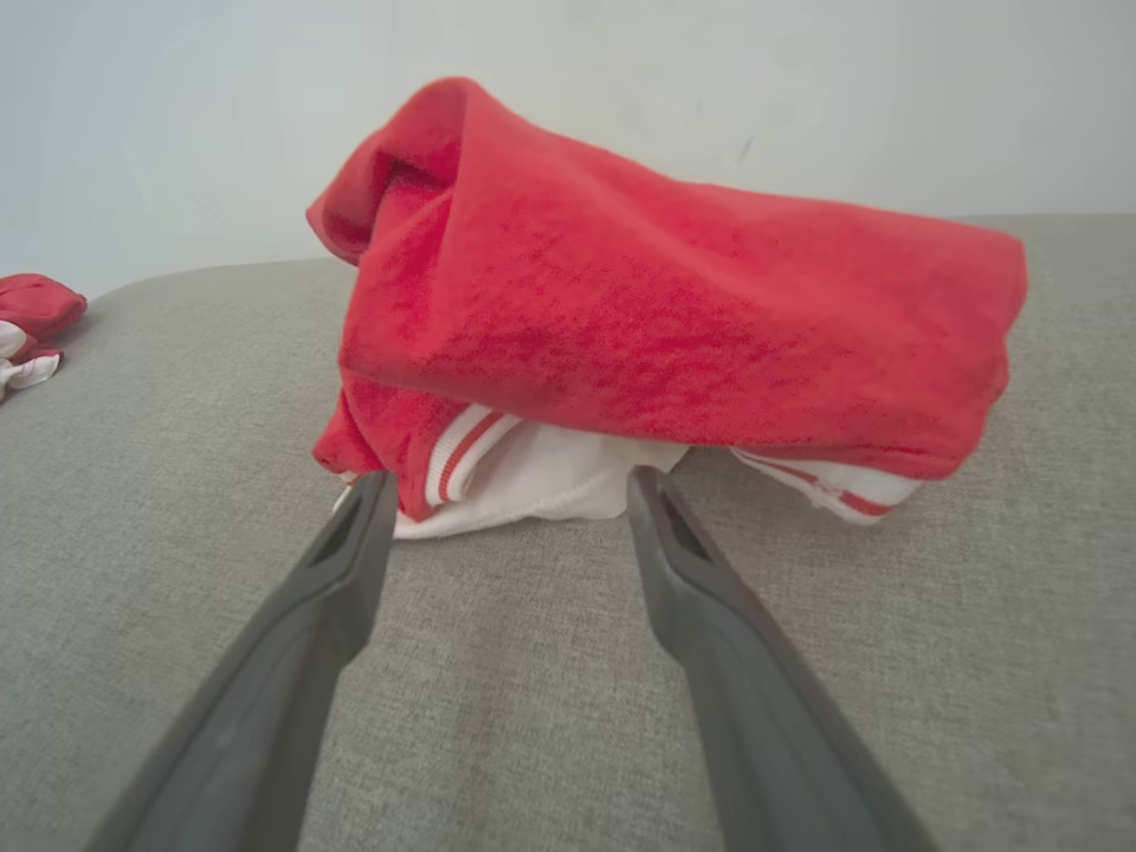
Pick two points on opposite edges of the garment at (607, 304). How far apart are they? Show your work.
True span ≈ 12.9 cm
Opposite edges: (348, 311), (1025, 294)
Span in pixels = √((1025 − 348)² + (311 − 294)²) = 677 px
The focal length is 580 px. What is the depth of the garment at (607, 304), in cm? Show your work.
Distance = focal length × true span / span in pixels = 580 × 12.9 / 677 = 11.1 cm
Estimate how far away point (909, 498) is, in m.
0.15
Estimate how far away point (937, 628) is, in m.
0.12
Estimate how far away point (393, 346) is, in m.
0.12
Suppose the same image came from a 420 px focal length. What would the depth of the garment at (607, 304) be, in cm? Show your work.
Distance = focal length × true span / span in pixels = 420 × 12.9 / 677 = 8.0 cm
